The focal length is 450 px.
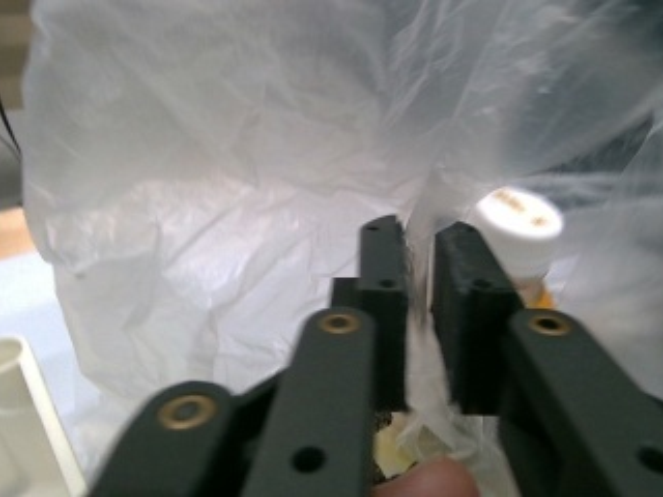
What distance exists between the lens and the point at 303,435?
0.052 m

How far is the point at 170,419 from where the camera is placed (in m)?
0.060

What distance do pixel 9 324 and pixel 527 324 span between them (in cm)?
32.7

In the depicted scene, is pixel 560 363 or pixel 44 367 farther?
pixel 44 367

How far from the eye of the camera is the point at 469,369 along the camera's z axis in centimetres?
8.0

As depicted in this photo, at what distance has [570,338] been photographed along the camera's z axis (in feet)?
0.217

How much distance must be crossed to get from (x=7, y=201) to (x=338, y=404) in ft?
5.719

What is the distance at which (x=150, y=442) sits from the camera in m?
0.056

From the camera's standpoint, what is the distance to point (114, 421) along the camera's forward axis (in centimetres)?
24.3

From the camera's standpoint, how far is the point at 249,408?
65mm

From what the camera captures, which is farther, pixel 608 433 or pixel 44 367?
pixel 44 367

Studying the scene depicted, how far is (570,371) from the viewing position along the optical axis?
0.059 metres

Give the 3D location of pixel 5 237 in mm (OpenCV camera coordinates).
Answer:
(-265, -9, 389)

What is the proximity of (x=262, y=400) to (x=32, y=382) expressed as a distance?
153 millimetres

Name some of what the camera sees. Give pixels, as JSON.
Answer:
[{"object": "white cap", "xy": [519, 216]}, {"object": "bag", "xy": [243, 156]}]

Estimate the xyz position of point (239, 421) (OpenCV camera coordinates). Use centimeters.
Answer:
(-1.2, 2.4, 6.3)

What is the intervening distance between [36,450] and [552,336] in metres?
0.231
